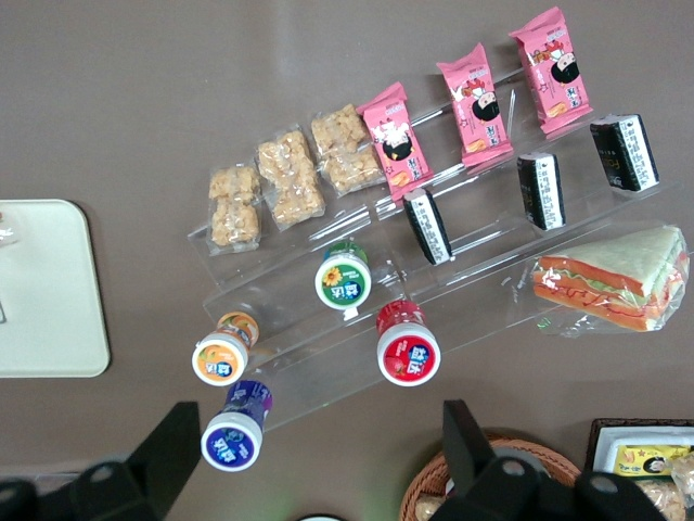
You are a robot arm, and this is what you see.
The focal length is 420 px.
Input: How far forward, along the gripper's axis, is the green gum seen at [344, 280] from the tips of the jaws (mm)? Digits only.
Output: 263
